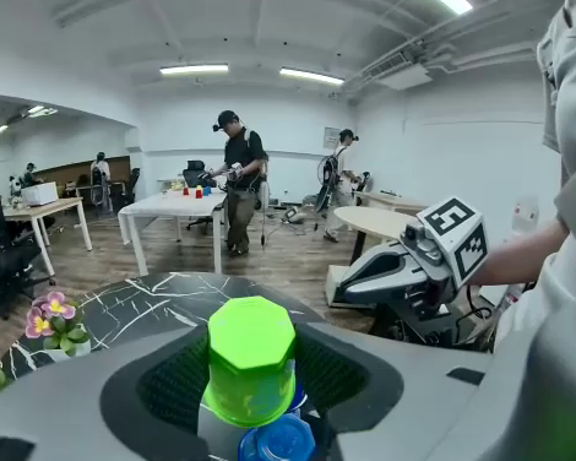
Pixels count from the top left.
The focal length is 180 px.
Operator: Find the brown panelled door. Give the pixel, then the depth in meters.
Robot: Can't see any brown panelled door
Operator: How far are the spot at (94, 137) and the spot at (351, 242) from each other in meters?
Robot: 5.90 m
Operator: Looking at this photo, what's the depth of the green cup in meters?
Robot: 0.08 m
